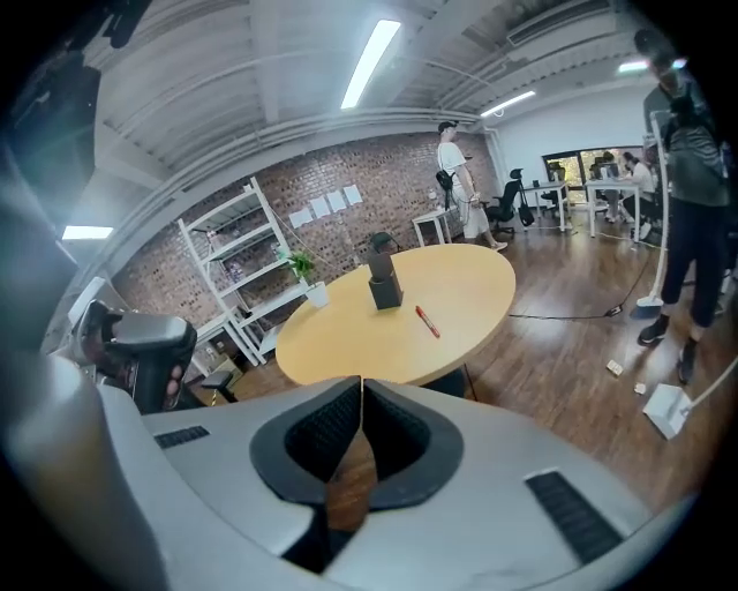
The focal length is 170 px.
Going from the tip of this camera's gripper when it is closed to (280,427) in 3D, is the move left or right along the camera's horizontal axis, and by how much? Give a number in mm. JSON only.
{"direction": "left", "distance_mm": 27}

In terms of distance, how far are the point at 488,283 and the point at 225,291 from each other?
2.298 metres

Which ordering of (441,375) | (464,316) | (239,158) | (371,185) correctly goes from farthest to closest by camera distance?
(371,185)
(239,158)
(464,316)
(441,375)

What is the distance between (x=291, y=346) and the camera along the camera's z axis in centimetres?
57.5

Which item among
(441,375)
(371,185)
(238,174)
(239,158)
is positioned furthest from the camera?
(371,185)

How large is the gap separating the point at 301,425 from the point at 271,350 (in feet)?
8.450

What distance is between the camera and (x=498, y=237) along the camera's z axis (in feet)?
8.449

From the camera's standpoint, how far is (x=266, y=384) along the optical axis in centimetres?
156.4

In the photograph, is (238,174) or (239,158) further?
(238,174)

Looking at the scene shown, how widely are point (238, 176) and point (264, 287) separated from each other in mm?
1664

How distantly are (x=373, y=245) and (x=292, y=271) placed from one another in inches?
49.25

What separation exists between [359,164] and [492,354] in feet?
9.738

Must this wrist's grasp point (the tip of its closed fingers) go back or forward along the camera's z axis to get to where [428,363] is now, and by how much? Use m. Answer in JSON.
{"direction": "forward", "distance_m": 0.199}

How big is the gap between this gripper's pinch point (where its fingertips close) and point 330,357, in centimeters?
36.8

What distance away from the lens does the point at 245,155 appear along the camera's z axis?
1619mm

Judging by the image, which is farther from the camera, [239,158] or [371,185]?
[371,185]

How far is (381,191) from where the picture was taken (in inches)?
102.02

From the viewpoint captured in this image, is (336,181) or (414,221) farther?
(414,221)

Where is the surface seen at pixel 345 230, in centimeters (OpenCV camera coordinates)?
(-30.6, -96.2, 254.7)

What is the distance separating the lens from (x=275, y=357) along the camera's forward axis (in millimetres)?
1996

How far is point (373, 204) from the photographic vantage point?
2.597 meters

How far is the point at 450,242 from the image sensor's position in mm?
3178

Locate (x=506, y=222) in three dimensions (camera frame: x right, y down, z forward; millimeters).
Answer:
(2538, -1284, 2495)

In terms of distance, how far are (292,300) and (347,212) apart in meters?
1.576

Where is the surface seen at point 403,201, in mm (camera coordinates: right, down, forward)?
(644, -1583, 2752)

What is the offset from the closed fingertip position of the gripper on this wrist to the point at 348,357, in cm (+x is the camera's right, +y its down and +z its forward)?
(-3.4, 10.4, 30.8)

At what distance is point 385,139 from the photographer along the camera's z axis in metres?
2.408
